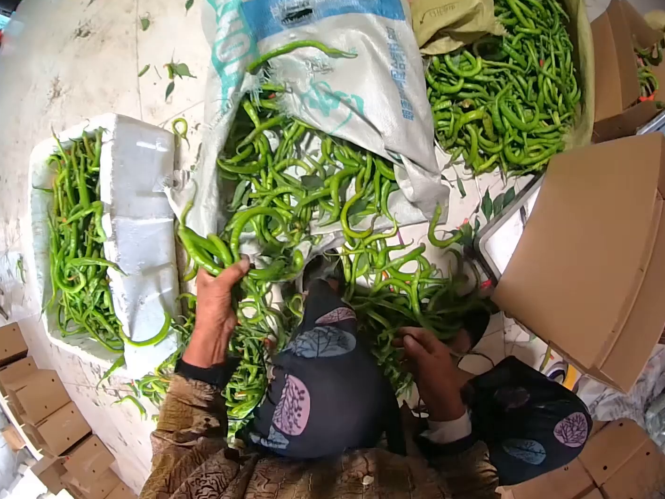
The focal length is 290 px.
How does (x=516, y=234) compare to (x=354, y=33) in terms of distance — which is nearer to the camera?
(x=354, y=33)

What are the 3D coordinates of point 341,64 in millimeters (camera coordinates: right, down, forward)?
(21, -350, 472)

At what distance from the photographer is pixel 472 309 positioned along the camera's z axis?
0.622 metres

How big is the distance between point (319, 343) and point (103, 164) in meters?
0.530

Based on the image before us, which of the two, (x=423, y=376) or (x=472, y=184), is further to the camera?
(x=472, y=184)

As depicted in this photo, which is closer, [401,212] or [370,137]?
[370,137]

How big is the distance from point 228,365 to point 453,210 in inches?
26.50

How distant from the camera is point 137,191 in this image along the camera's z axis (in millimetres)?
525

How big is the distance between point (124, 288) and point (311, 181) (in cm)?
46.7

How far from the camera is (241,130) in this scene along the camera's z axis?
0.581 m

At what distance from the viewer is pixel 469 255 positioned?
0.627 m

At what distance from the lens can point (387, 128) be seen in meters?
0.436

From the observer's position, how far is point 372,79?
0.425 m

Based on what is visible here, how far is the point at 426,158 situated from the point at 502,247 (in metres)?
0.251

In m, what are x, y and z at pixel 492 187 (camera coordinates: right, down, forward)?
(0.384, -0.141, 0.603)

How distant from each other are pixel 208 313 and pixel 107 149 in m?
0.399

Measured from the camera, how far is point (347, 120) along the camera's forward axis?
19.94 inches

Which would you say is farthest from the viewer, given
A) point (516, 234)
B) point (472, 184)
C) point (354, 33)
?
point (472, 184)

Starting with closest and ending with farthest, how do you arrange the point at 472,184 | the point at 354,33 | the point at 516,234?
1. the point at 354,33
2. the point at 516,234
3. the point at 472,184

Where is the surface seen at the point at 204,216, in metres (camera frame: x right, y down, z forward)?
(-0.268, -0.066, 0.565)

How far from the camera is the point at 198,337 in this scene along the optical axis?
36.6 centimetres

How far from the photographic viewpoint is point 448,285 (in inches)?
24.16

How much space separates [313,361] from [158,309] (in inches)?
21.87
